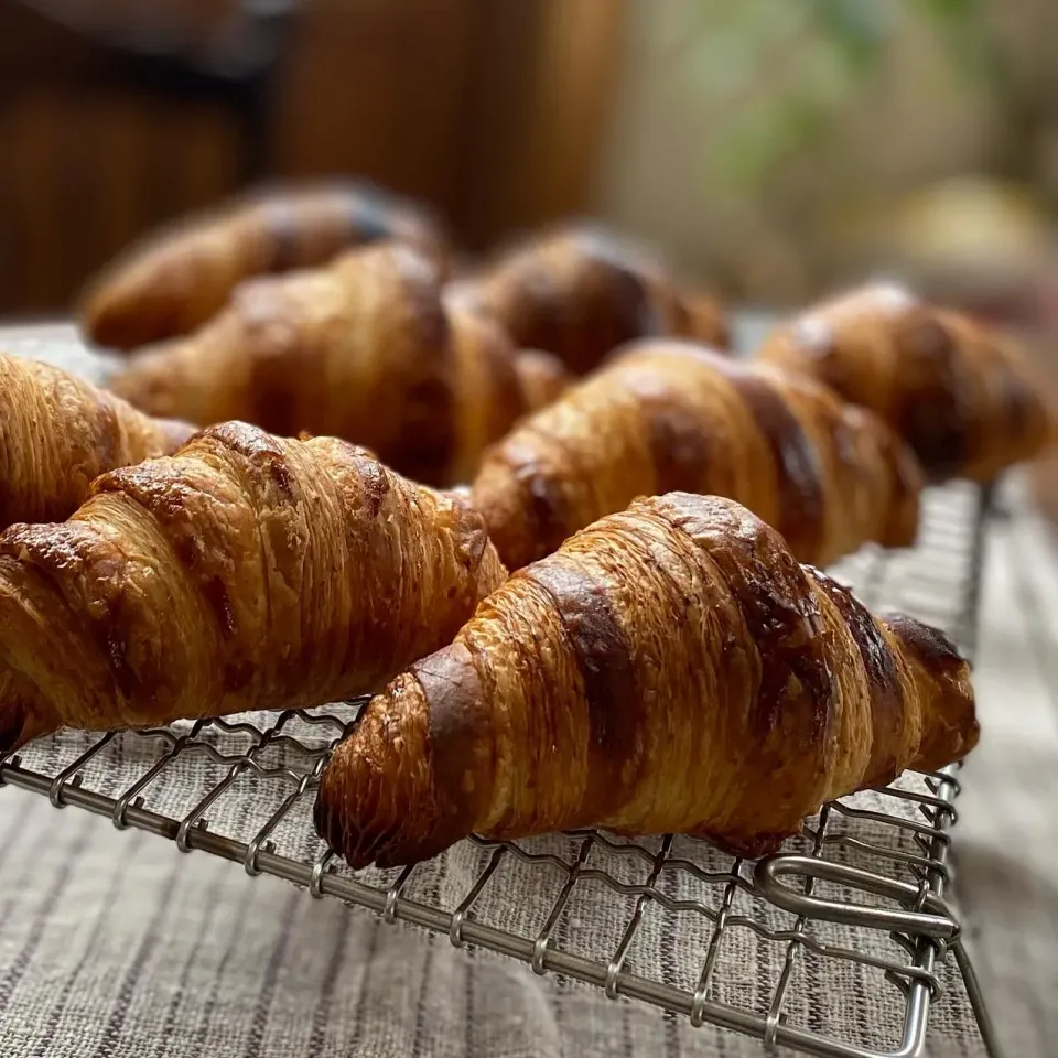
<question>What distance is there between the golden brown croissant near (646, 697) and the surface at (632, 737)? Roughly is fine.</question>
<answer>It comes to 1 centimeter.</answer>
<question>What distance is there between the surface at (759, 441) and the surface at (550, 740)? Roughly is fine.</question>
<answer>It comes to 15 centimeters.</answer>
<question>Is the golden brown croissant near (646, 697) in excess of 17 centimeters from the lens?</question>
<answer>Yes</answer>
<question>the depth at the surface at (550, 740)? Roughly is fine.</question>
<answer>The camera is 37 centimeters from the surface at (550, 740).</answer>
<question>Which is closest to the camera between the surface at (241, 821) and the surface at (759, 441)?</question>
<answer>That's the surface at (241, 821).</answer>
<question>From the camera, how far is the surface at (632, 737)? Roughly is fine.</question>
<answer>Estimated at 37 centimeters.</answer>
